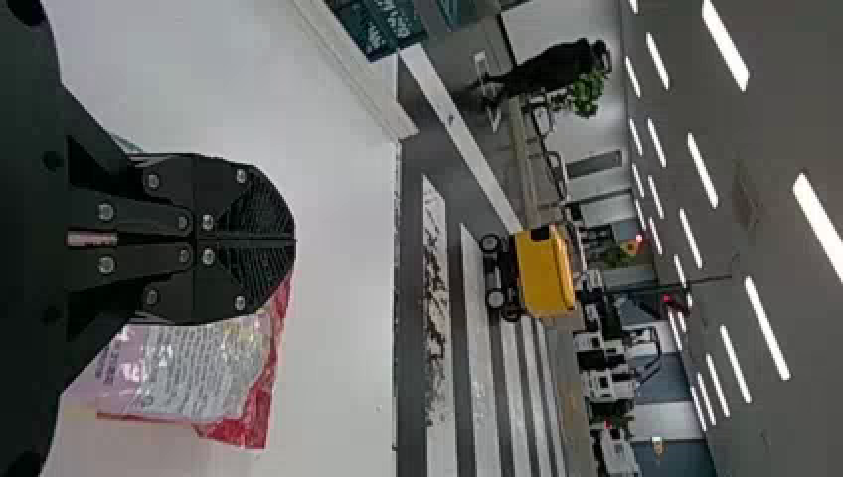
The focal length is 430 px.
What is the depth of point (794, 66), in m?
3.395
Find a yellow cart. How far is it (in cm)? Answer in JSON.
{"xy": [527, 265], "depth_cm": 375.0}
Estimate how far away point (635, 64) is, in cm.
916.9
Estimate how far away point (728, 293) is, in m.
6.438
